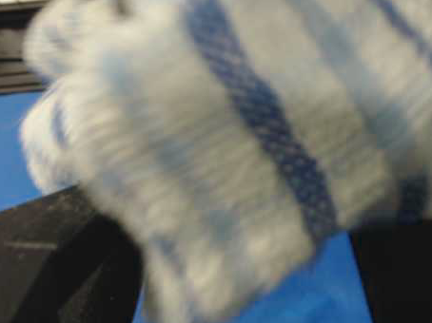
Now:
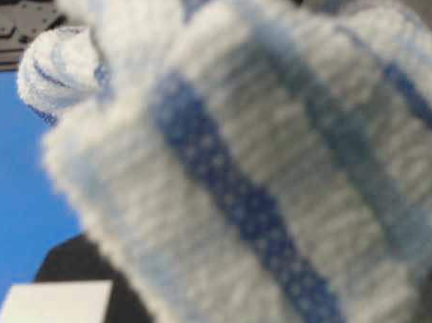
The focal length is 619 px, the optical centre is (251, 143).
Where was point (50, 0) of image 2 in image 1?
hidden
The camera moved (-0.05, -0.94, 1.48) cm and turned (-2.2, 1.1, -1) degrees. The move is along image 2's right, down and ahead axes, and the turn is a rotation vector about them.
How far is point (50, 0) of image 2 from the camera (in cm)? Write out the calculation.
Match in image 1: hidden, so can't triangulate
Depth by eye ≈ 66.3 cm
